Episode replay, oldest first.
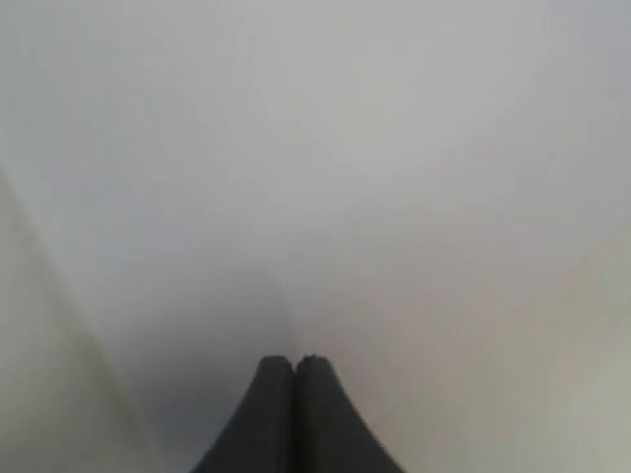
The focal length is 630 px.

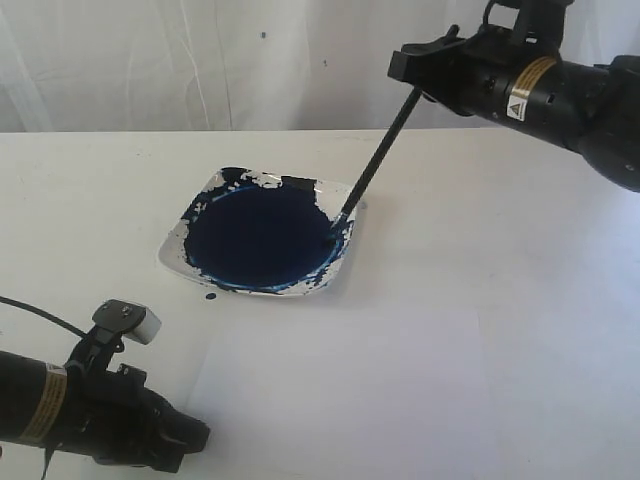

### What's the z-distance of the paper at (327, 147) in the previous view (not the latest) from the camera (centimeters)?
approx. 14.6 cm

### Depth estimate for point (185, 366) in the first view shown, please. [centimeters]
approx. 11.9 cm

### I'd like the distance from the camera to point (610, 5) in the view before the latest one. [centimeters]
approx. 21.2 cm

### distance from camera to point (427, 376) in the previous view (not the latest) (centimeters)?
approx. 14.7 cm

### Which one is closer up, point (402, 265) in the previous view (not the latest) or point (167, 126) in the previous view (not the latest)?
point (167, 126) in the previous view (not the latest)

